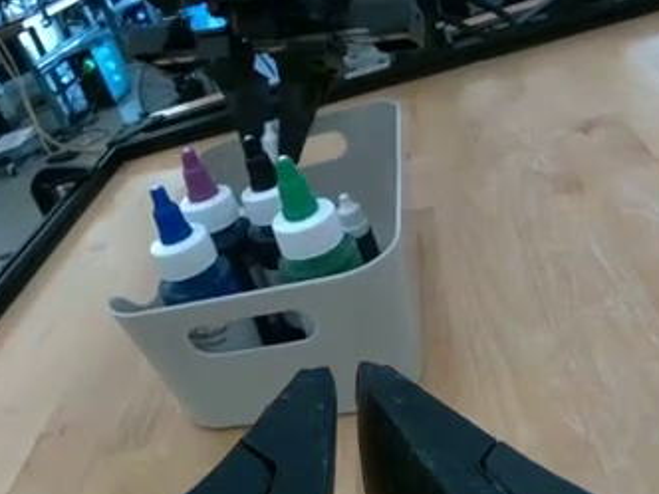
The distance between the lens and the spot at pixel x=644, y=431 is 25.0 centimeters.
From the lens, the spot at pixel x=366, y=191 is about 43.0 centimeters away.
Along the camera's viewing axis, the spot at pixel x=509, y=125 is 52.7 centimeters out.
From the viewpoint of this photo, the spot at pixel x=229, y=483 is 6.5 centimeters away.
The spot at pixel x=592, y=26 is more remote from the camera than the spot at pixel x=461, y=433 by 57.9 centimeters.
